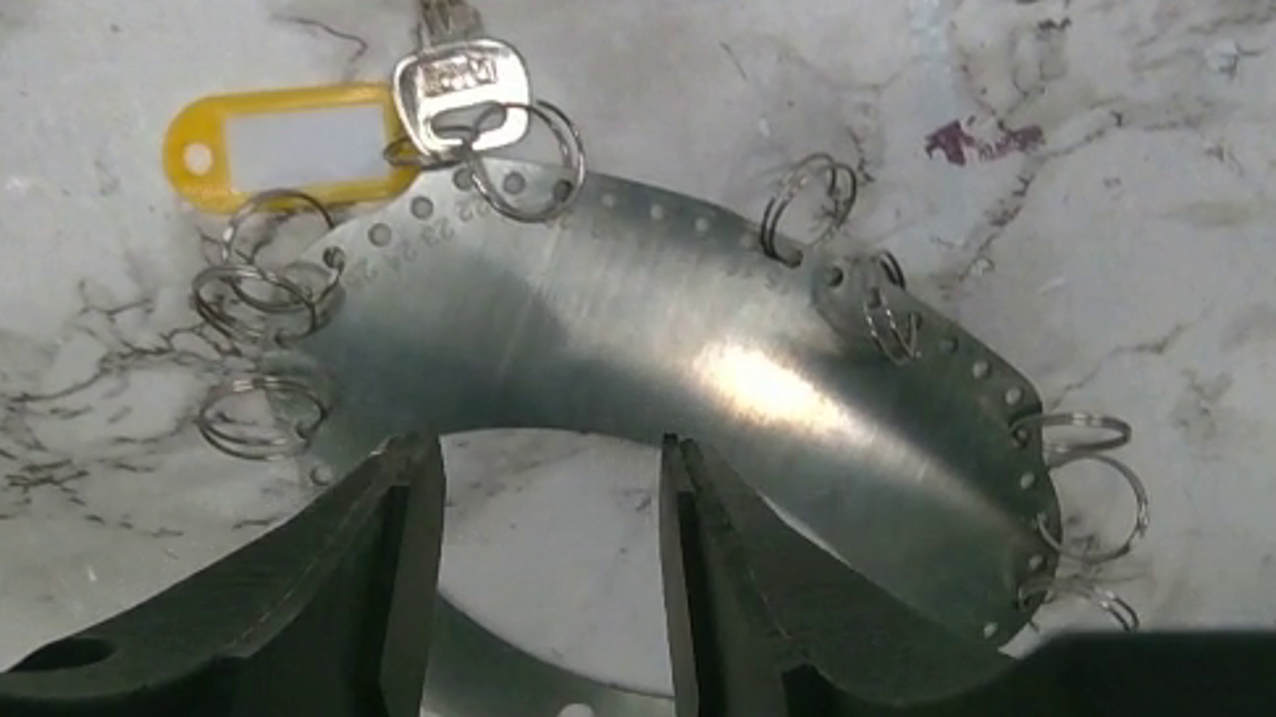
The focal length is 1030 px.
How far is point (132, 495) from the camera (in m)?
0.20
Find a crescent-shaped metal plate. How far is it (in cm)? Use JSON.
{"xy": [615, 332], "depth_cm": 20.7}
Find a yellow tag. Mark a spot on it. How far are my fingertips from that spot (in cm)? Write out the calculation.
Where the fingertips would meet: at (550, 461), depth: about 14.9 cm
Yellow tag: at (287, 148), depth: about 19.5 cm
Forward = object depth - fingertip depth = 19.5 - 14.9 = 4.6 cm
Right of the fingertips: about -5.2 cm
Down from the fingertips: about -5.3 cm
Straight-line distance = sqrt(forward^2 + right^2 + down^2) = sqrt(4.6^2 + (-5.2)^2 + (-5.3)^2) = 8.7 cm
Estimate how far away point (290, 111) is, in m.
0.19
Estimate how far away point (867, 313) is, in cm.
21.2
